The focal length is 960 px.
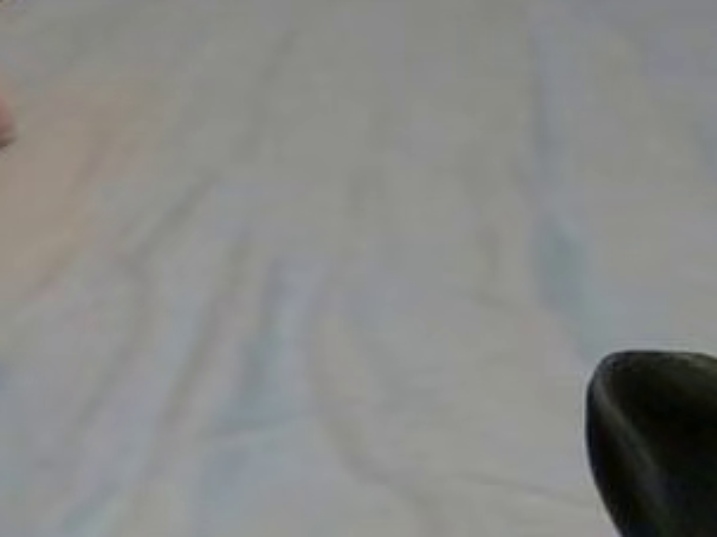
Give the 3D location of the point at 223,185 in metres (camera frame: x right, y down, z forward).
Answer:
(-0.081, -0.048, 0.567)

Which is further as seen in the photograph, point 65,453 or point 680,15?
point 680,15

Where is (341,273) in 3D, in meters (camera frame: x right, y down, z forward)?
(-0.009, 0.003, 0.483)

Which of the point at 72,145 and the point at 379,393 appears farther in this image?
the point at 72,145

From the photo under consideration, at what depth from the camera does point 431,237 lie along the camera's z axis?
20.55 inches

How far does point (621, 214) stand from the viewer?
55.7 centimetres

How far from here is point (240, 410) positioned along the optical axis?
0.38m

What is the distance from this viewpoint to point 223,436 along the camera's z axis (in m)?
0.37

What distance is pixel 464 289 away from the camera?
476mm

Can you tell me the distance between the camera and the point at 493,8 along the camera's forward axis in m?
0.92

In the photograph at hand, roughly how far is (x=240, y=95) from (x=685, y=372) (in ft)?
2.09

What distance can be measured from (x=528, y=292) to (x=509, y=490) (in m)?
0.14

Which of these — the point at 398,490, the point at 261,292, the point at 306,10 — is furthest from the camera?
the point at 306,10

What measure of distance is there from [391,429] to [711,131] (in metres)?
0.40

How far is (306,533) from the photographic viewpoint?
0.33 meters

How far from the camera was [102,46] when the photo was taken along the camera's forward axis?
2.639ft

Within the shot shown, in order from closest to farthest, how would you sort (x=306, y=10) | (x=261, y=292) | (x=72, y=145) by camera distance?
(x=261, y=292), (x=72, y=145), (x=306, y=10)

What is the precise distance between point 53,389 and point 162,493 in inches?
3.04

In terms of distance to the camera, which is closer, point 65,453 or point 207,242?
point 65,453

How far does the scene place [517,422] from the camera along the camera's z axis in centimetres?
38.8

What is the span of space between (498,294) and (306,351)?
4.16 inches

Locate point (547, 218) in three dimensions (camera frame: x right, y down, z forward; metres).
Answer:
(0.101, -0.026, 0.548)

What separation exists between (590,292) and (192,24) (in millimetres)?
513
